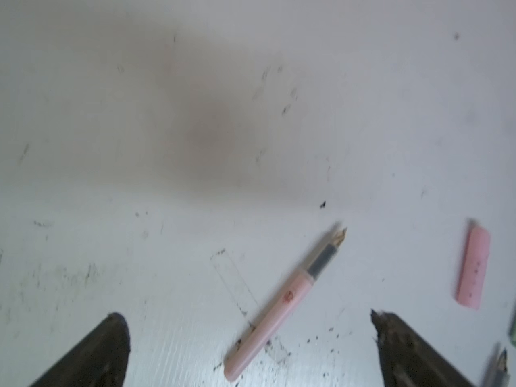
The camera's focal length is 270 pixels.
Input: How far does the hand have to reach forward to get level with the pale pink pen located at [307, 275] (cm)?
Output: 8 centimetres.
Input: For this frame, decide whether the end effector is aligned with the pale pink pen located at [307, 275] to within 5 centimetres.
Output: No.
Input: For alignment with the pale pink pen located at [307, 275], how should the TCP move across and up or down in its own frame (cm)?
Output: Right 4 centimetres; down 6 centimetres.
